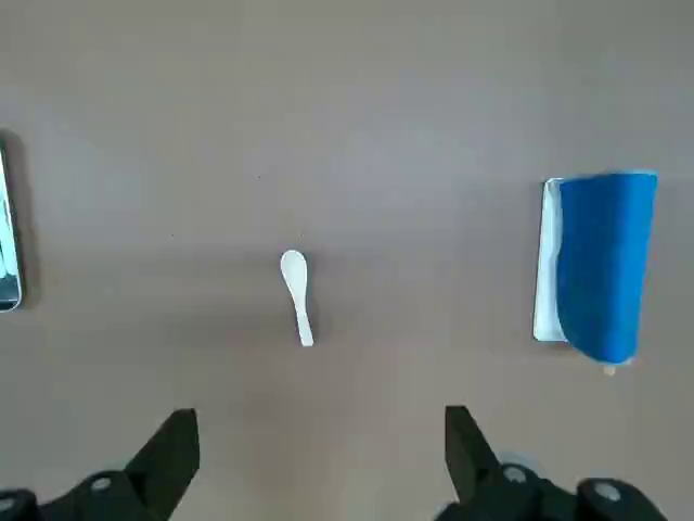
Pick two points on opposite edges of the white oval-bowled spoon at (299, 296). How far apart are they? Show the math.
Actual size: about 14.5 cm
Edges: (290, 250), (309, 345)
Size in the image = sqrt((309 - 290)^2 + (345 - 250)^2) = 97 px
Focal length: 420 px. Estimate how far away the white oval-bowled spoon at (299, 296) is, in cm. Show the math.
Distance = focal length * actual size / size in the image = 420 * 14.5 / 97 = 62.8 cm
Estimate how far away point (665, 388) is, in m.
0.633
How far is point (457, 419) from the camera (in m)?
0.131
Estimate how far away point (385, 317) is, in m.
0.624
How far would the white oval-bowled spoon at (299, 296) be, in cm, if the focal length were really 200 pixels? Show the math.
Distance = focal length * actual size / size in the image = 200 * 14.5 / 97 = 29.9 cm
